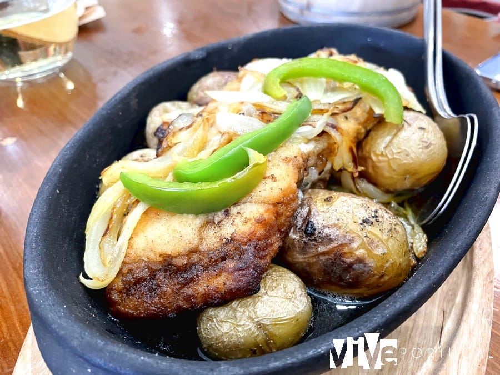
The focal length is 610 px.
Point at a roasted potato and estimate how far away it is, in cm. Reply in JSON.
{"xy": [347, 244], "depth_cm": 27.9}
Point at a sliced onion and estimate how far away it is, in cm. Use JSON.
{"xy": [114, 258], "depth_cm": 27.2}
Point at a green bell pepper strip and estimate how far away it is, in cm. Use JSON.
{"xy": [196, 190], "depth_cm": 25.7}
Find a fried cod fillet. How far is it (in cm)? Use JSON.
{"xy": [219, 238], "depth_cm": 26.7}
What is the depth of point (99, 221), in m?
0.281
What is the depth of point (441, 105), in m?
0.350
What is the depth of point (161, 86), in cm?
36.9
